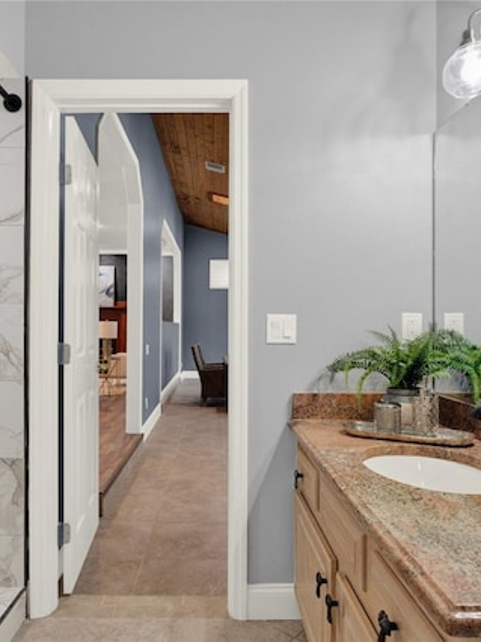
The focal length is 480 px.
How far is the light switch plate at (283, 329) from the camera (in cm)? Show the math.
Endpoints: (266, 329), (297, 329)
Actual size ≈ 12.5 cm
Size in pixels = 297 - 266 = 31 px
Depth = focal length · actual size / size in pixels = 480 · 12.5 / 31 = 193.5 cm
